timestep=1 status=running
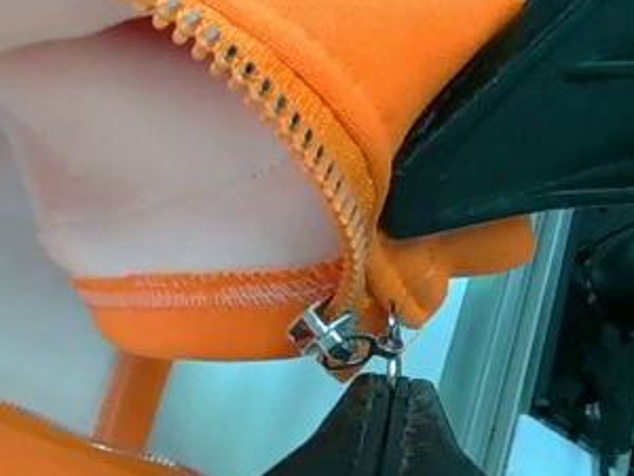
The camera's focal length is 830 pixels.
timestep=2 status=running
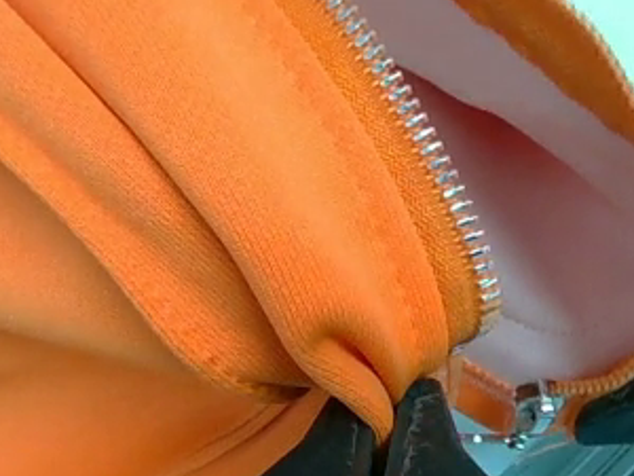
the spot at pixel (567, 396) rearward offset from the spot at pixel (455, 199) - 0.046 m.
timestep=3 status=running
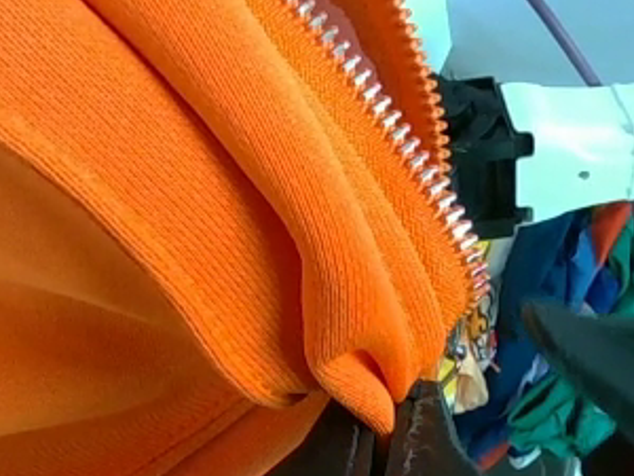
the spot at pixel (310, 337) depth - 0.114 m.
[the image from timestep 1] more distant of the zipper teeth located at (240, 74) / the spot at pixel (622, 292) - The spot at pixel (622, 292).
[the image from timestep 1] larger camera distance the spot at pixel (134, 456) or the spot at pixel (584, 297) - The spot at pixel (584, 297).
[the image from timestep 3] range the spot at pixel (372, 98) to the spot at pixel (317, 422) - 0.048 m.
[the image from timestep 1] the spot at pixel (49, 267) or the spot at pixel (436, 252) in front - The spot at pixel (436, 252).
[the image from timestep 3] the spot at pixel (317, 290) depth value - 0.112 m.
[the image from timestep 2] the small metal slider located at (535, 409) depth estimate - 0.171 m.
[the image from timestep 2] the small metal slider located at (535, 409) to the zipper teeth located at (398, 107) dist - 0.078 m.
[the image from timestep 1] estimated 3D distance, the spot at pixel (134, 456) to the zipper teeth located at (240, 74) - 0.247 m.
